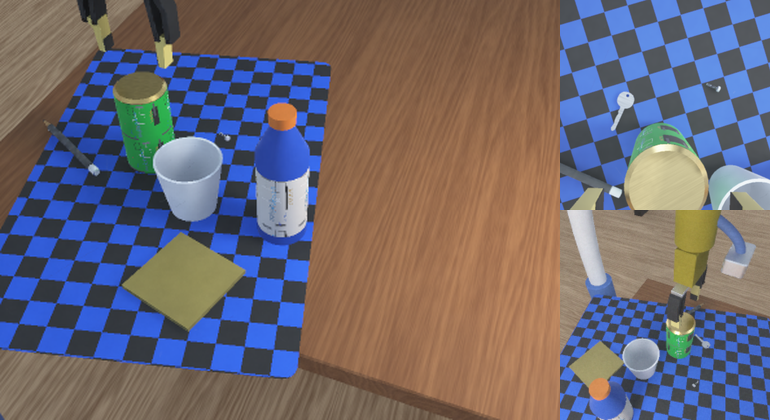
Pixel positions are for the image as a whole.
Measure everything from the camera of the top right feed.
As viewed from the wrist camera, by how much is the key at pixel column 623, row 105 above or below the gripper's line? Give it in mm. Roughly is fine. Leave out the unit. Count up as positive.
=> 48
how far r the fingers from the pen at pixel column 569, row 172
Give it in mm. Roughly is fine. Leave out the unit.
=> 189
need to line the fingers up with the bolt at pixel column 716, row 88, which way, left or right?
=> right
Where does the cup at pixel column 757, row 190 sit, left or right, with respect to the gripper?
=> right
